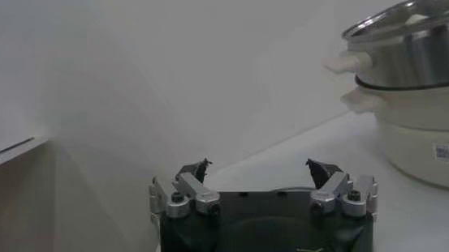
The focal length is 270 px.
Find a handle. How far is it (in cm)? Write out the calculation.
Position in the image: (351, 61)
Edge pixels: (323, 64), (371, 59)
Size in the image = √((371 − 323)² + (64 − 59)²) = 48 px
True size ≈ 6.3 cm
Depth = focal length × true size ÷ size in the image = 270 × 6.3 ÷ 48 = 35.4 cm
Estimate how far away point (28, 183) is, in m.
0.669
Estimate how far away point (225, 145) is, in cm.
68.4
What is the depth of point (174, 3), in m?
0.589
